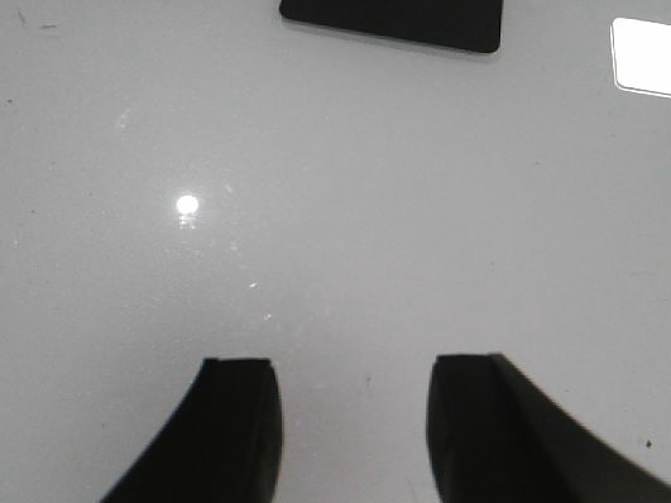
| farther object (the surface at column 62, row 157 | the surface at column 293, row 367) | the surface at column 62, row 157 |
| distance camera to the surface at column 407, row 43 | 18 inches |
| dist the surface at column 62, row 157 to the surface at column 181, row 238 | 4 inches |
| the surface at column 181, row 238 depth from viewpoint | 14 inches |
| the surface at column 340, row 373 observed depth | 13 inches |
